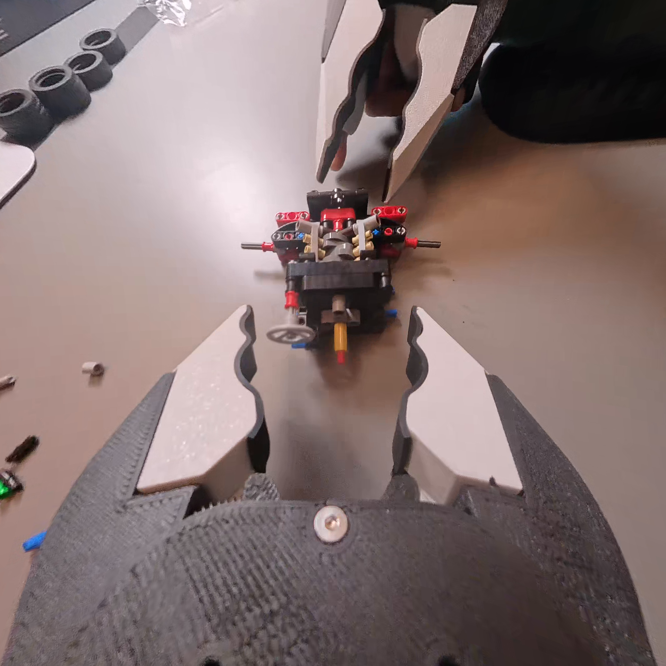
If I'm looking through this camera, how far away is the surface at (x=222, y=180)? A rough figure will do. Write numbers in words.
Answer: Nine inches
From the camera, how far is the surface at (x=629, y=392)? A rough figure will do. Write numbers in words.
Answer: Six inches
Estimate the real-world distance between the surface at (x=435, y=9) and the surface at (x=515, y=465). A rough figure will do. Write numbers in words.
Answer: Nine inches
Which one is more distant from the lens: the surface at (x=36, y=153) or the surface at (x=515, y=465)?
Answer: The surface at (x=36, y=153)
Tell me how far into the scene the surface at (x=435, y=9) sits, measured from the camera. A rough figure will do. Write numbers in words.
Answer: Six inches
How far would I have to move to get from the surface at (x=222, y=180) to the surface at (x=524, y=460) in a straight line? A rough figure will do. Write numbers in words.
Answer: Eleven inches
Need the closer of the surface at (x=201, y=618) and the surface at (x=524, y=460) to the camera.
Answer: The surface at (x=201, y=618)
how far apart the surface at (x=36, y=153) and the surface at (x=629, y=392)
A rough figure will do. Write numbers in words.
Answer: Twenty inches
